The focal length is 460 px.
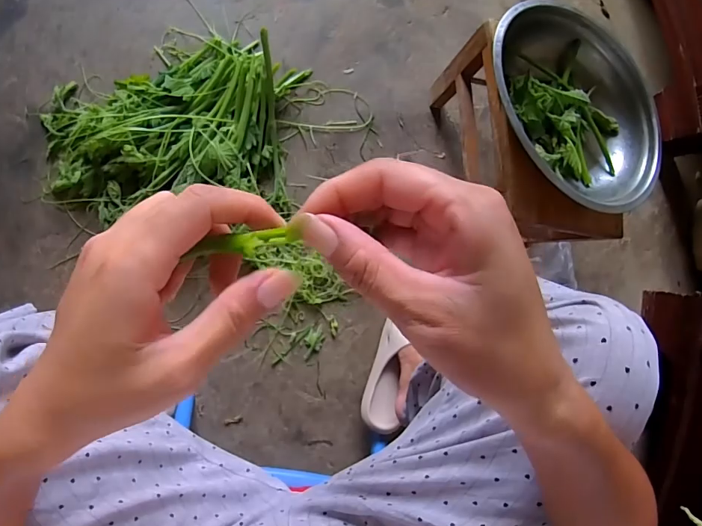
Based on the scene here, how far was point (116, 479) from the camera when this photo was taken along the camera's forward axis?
32.3 cm

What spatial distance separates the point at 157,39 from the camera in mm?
720

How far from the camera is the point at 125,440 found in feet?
1.147

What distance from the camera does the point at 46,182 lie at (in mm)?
690

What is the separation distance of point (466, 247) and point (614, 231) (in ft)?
1.710

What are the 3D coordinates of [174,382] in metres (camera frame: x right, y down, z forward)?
(-0.067, 0.046, 0.164)

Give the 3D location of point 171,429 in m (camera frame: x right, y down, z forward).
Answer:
(-0.181, 0.172, 0.426)

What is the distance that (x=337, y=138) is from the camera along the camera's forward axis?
2.562 ft

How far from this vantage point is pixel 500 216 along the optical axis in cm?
16.6

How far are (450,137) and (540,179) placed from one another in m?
0.317

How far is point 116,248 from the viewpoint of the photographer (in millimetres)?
158

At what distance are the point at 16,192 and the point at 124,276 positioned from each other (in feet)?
2.514

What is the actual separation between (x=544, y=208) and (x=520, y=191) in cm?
3.9

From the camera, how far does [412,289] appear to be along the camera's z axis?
0.553ft

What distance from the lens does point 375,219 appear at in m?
0.209

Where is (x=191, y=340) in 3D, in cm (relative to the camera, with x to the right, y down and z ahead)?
(-6.1, 2.9, 16.7)
